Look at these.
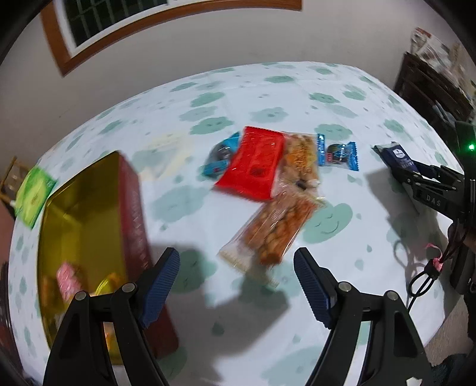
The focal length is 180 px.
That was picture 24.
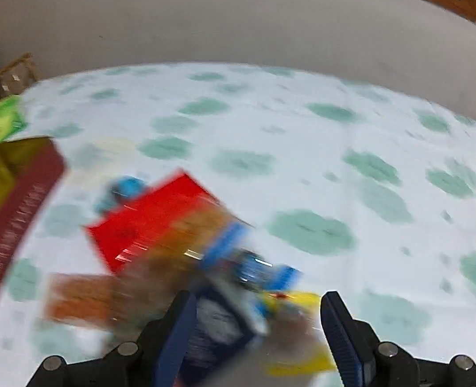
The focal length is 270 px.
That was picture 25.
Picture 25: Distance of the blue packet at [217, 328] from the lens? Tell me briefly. The blue packet at [217, 328] lies at roughly 6 in from the camera.
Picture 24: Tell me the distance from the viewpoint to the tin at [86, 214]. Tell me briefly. From where the picture was taken, the tin at [86, 214] is about 8 in away.
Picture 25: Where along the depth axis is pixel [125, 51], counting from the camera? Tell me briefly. The camera is separated from pixel [125, 51] by 47 in.
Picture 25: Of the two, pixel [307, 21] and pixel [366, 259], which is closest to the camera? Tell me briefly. Of pixel [307, 21] and pixel [366, 259], the camera is closer to pixel [366, 259].
